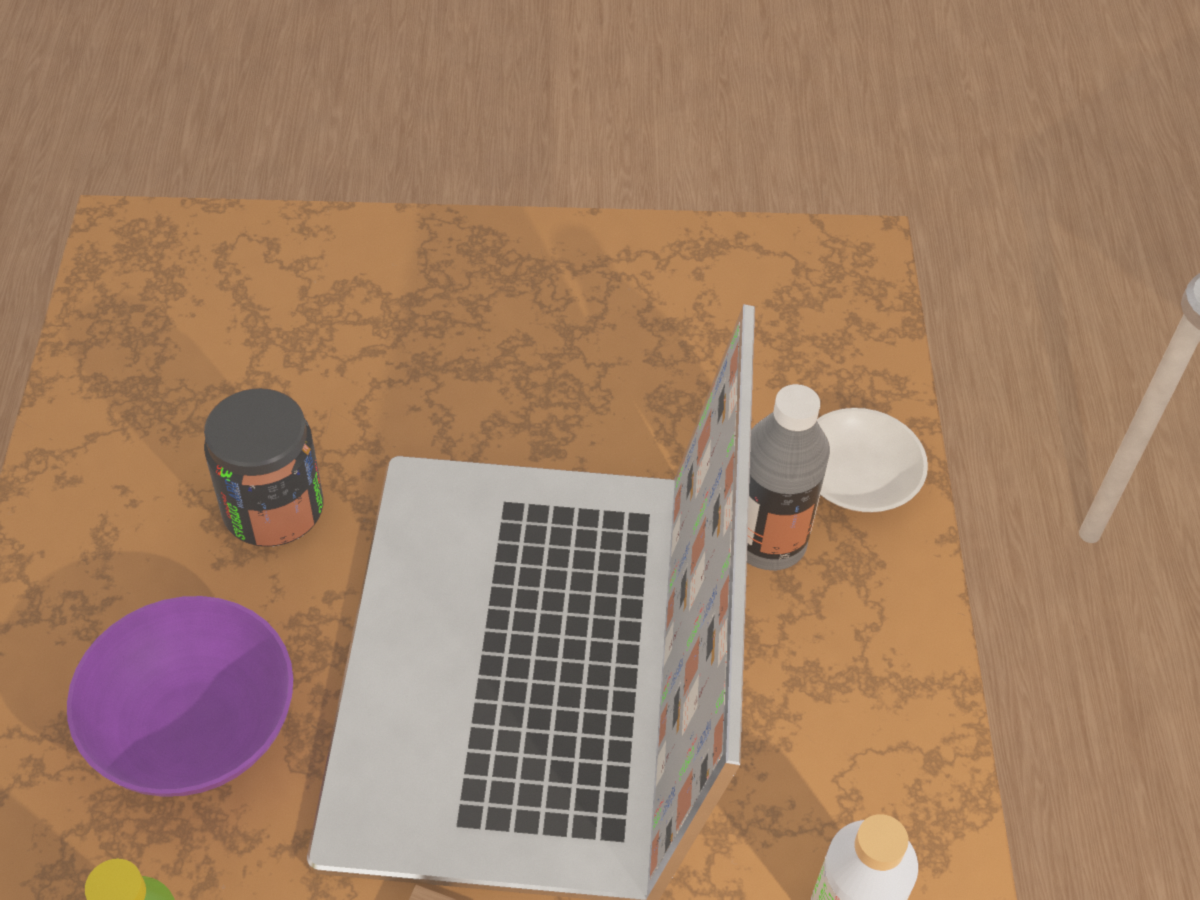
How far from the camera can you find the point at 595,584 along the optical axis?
3.828 feet

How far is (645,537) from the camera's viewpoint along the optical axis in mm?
1192

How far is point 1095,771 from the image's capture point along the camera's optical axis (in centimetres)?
190.7

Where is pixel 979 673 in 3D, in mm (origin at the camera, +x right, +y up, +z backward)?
(273, -161, -1147)

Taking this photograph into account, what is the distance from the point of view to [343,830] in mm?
1046

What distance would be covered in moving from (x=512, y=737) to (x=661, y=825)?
0.13 m

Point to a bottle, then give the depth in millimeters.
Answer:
(868, 862), 941 millimeters

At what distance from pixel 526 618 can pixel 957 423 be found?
3.999 ft

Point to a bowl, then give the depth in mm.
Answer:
(180, 696), 1110 mm

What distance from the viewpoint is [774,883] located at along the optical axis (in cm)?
104.6

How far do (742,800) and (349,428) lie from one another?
42.9 centimetres

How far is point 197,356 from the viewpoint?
1301 mm

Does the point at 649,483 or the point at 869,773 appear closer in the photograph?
the point at 869,773

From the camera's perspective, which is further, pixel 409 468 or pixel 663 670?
pixel 409 468

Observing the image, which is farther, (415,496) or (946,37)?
(946,37)

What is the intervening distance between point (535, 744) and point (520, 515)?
19.0 cm

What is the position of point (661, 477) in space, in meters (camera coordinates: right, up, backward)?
(0.048, -0.021, -1.242)

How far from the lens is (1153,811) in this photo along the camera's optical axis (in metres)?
1.88

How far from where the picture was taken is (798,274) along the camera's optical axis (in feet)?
4.52
